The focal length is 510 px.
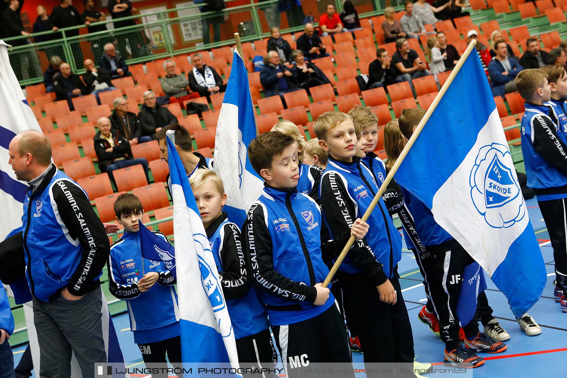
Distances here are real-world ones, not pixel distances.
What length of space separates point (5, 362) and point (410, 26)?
12769 millimetres

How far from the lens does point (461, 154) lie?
2902 mm

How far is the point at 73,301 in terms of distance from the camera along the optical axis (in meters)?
3.17

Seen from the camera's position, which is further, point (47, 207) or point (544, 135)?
point (544, 135)

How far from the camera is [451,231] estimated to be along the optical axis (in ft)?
9.41

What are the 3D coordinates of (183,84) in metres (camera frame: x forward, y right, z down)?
(10.71, -2.12, -2.20)

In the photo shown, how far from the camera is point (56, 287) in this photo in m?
3.10

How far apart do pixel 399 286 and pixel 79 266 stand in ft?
6.53

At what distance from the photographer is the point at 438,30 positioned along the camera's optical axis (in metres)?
13.8

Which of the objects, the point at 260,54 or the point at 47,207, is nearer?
the point at 47,207

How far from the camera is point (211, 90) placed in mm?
10492

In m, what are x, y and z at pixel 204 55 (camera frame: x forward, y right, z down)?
(12.23, -1.91, -3.21)

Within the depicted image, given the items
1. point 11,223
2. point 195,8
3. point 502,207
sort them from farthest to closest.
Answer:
point 195,8, point 11,223, point 502,207

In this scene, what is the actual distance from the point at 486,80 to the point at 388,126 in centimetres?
94

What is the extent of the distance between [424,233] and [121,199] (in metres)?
2.16

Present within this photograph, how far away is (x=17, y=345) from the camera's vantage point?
5.85m

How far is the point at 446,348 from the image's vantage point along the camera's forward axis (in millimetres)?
3617

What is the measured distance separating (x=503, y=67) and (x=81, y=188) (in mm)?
9823

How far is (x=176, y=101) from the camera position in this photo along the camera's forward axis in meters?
10.5

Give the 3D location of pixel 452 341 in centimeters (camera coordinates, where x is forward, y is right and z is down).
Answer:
(358, 119, 108)

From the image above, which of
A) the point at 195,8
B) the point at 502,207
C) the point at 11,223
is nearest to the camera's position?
the point at 502,207

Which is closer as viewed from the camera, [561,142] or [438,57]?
[561,142]

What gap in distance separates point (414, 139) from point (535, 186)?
197cm
